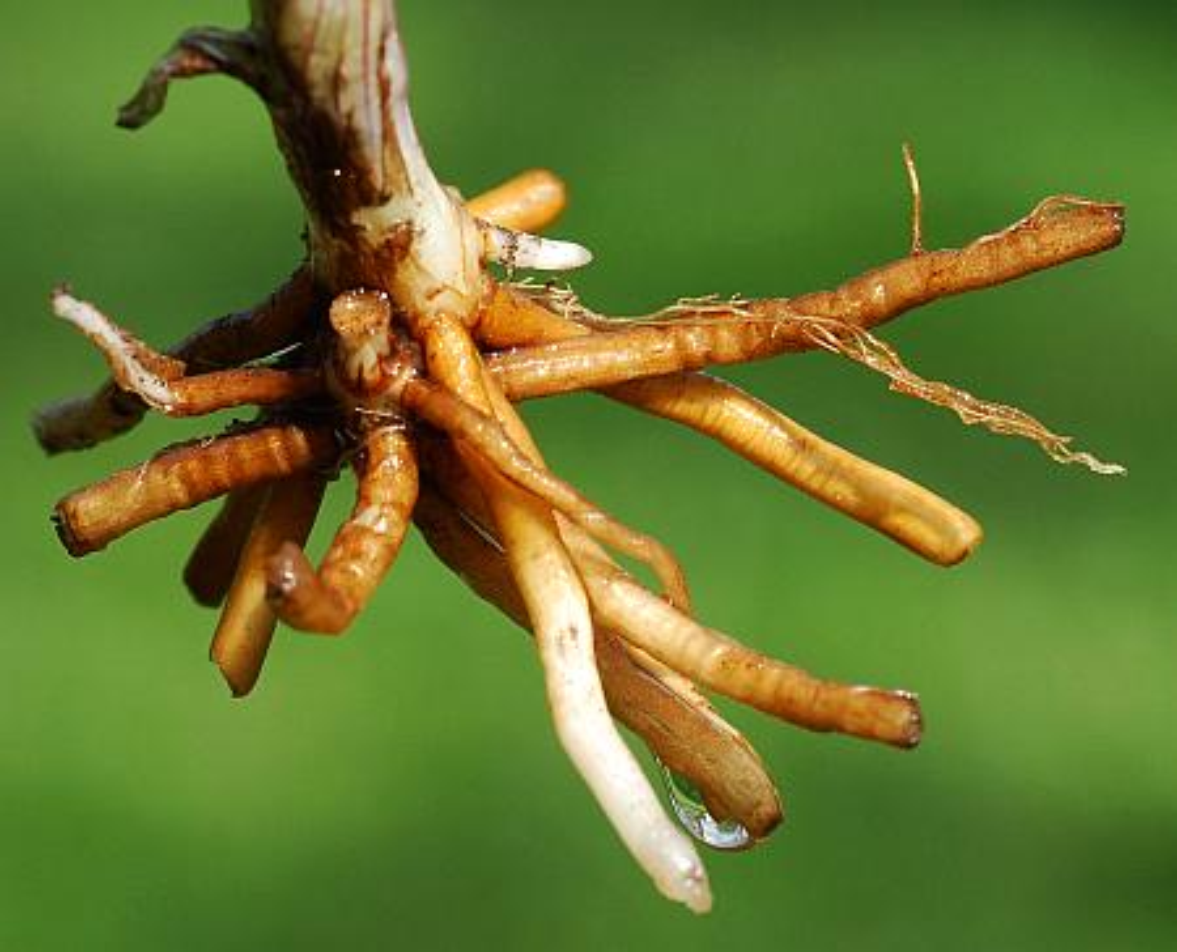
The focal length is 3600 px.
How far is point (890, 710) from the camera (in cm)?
20.8
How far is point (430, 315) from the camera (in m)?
0.22
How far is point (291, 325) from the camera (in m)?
0.23
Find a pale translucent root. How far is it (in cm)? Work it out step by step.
Position in the image: (566, 639)
Opposite edges: (440, 325), (697, 911)
Size in the image = √((697 - 440)² + (911 - 325)²) = 640 px
True size ≈ 3.8 cm
Distance from the camera = focal length × true size / size in the image = 3600 × 3.8 / 640 = 21.4 cm
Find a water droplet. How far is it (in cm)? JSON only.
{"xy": [702, 814], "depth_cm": 23.8}
